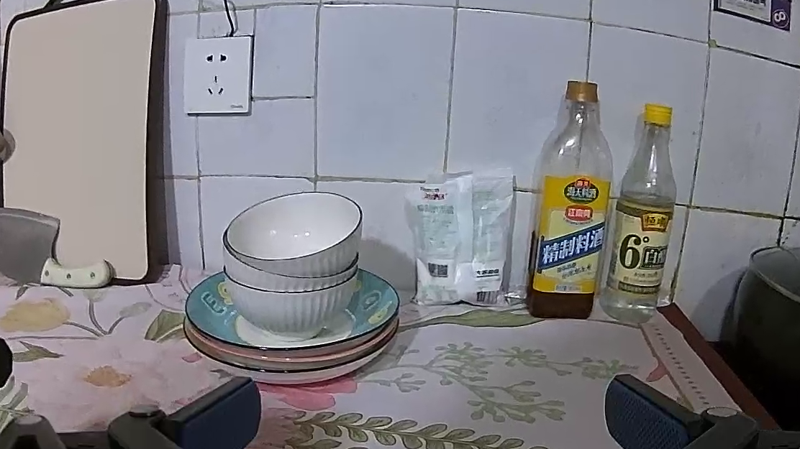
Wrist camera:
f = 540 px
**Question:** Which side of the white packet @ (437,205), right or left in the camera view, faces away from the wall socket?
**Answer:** right

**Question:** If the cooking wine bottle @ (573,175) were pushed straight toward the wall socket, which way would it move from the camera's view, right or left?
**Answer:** left

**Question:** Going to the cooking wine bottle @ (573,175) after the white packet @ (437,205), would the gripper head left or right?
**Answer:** right

